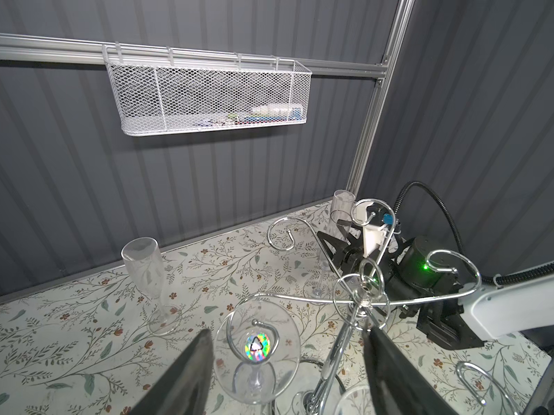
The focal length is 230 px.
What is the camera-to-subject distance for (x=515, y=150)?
53.4cm

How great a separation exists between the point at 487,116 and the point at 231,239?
0.771 m

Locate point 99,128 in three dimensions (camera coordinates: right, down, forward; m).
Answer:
(-0.365, -0.152, 0.501)

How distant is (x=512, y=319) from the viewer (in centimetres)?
26.5

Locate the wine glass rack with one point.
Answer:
(362, 297)

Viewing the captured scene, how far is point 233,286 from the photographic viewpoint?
0.610 meters

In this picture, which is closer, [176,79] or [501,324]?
[501,324]

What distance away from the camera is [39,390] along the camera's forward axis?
1.404 ft

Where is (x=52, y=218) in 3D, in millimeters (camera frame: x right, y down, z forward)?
(-498, 23, 547)

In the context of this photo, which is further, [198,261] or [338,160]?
[338,160]

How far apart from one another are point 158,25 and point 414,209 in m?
0.862

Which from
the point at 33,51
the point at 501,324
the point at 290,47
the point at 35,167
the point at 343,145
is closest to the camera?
the point at 501,324

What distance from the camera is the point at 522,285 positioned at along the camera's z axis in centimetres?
25.9

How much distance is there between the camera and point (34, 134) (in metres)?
0.460

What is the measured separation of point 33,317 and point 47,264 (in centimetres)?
11.9

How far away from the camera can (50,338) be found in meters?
0.492

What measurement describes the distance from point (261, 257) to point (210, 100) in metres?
0.414

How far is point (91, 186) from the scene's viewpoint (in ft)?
1.801
